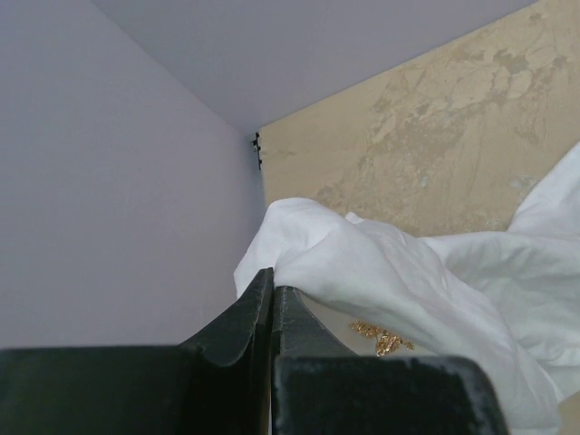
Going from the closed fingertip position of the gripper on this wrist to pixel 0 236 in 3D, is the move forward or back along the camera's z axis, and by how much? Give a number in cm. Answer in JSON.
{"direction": "forward", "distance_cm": 11.8}

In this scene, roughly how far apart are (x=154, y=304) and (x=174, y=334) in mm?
41

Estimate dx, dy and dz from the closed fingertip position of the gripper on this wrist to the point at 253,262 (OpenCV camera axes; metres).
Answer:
(-0.010, -0.006, 0.005)

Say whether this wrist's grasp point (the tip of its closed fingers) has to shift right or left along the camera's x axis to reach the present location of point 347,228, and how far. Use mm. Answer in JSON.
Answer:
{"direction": "right", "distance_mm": 29}

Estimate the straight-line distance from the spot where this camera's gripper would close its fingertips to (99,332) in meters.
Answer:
0.247

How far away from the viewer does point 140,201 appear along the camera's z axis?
39.9 centimetres

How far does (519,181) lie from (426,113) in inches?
6.27

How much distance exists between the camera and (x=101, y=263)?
0.334 metres

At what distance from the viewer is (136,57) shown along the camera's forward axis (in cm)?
46.1

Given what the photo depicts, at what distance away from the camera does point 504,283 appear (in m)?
0.271

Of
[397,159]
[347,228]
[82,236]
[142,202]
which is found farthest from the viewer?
[397,159]

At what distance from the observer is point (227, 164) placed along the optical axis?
1.928 ft

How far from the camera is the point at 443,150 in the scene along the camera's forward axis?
1.569 ft

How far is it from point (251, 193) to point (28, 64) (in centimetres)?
35.7

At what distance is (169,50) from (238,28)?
10.3cm

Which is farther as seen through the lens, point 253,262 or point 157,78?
point 157,78

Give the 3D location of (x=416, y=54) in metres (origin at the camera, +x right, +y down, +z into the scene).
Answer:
(0.185, -0.255, 0.539)

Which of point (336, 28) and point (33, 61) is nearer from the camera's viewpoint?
point (33, 61)

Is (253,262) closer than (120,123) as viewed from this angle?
Yes

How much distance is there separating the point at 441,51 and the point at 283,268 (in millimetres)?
528

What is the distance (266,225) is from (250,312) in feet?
0.204

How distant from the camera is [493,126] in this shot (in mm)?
456

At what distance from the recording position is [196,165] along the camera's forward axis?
0.509 meters

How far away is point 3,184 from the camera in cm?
27.8

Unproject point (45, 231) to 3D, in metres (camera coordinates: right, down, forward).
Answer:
(-0.212, 0.009, 0.296)

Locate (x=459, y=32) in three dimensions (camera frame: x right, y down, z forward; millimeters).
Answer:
(238, -275, 510)

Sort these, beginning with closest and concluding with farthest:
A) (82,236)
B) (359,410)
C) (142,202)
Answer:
1. (359,410)
2. (82,236)
3. (142,202)
